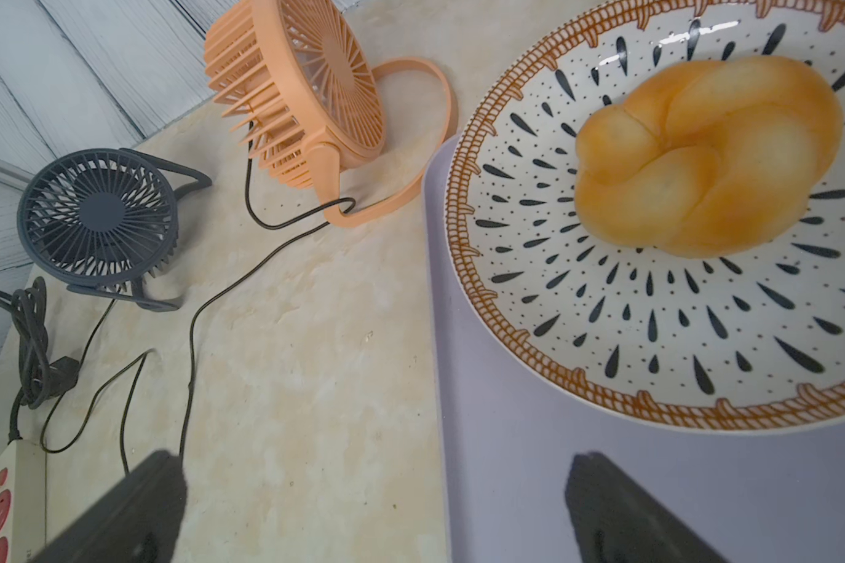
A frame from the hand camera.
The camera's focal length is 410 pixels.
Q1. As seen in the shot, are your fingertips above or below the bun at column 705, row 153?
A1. below

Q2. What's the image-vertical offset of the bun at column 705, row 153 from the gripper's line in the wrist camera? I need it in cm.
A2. 3.6 up

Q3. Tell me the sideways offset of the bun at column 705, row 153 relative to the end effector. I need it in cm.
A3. 13.3 right

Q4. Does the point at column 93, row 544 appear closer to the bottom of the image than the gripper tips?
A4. yes

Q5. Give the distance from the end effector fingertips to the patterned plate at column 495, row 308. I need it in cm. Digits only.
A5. 12.7

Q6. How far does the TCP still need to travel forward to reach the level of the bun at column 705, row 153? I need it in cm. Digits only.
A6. 10.2

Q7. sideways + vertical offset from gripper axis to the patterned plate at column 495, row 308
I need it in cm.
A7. 5.8 right, then 4.1 down

